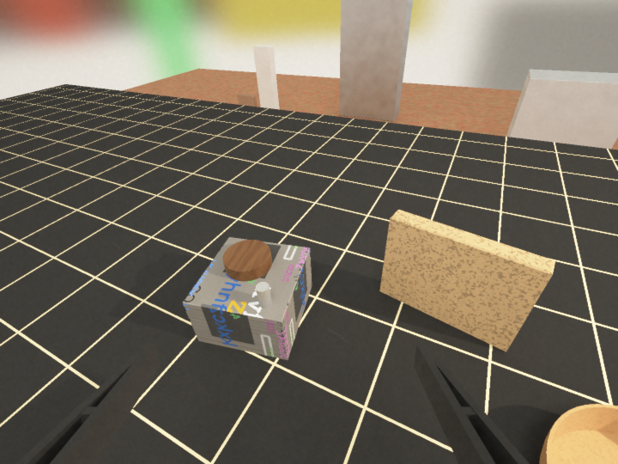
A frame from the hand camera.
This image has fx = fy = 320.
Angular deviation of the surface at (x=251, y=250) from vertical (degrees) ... 90
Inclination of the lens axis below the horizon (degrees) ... 38
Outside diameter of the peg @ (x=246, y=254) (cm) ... 3.0
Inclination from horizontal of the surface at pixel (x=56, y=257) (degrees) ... 0
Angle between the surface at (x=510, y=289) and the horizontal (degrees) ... 90
